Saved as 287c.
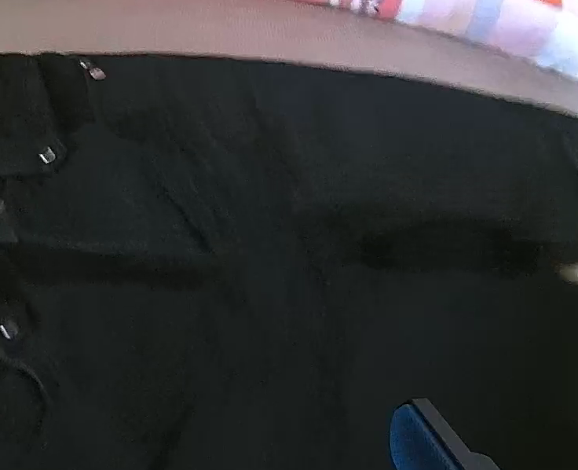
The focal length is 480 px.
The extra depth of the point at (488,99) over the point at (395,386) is 19.9 centimetres.
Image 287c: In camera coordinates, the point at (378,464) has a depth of 20.6 centimetres.
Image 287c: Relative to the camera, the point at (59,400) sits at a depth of 18.4 centimetres.
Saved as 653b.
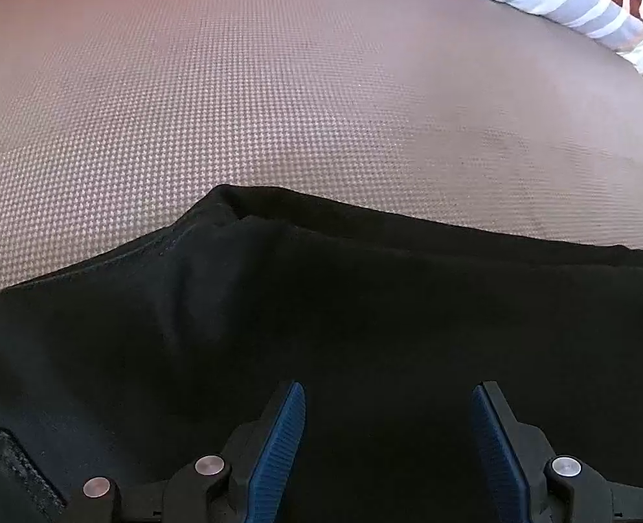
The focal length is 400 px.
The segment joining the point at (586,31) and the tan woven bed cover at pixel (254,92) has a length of 50.3 centimetres.
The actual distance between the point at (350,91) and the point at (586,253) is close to 16.9 centimetres.
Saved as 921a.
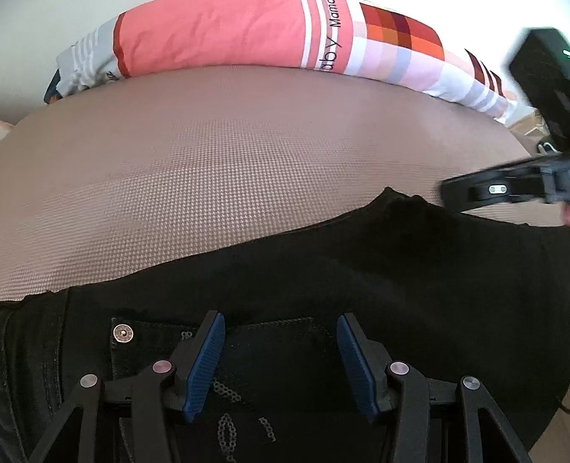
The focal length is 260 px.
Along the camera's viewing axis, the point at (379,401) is 6.2 centimetres out.
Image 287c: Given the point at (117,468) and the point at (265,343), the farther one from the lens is the point at (265,343).
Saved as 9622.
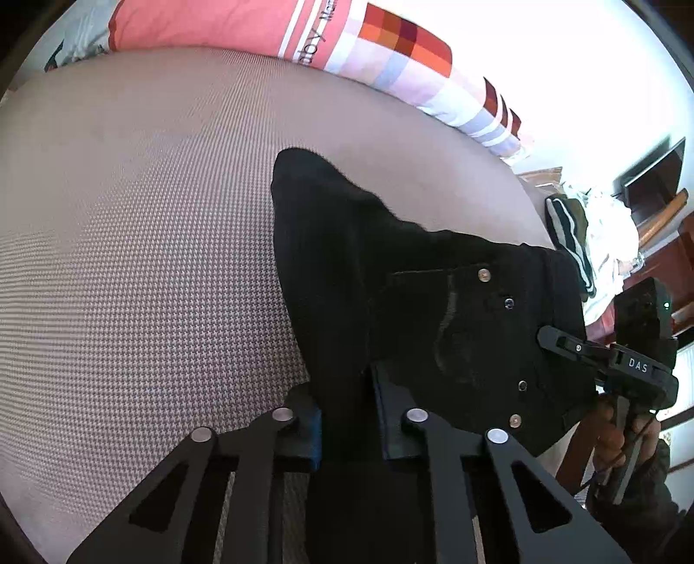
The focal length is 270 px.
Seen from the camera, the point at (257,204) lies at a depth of 16.9 centimetres.
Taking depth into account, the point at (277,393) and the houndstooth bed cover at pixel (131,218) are 14.0 centimetres apart.
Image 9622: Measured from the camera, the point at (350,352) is 10.8 centimetres away.
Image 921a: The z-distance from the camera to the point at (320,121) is 27.0 centimetres.
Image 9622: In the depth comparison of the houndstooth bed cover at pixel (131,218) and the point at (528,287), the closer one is the houndstooth bed cover at pixel (131,218).
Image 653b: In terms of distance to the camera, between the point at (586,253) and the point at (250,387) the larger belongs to the point at (586,253).
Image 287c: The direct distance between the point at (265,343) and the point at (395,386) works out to 7.0 centimetres.
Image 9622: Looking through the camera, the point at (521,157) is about 53.7 centimetres away.
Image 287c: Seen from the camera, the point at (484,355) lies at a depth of 25.5 centimetres.
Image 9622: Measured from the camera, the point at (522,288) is 17.3 centimetres away.
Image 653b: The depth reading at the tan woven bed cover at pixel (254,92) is 20.2 centimetres.
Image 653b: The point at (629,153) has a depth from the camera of 29.3 centimetres.
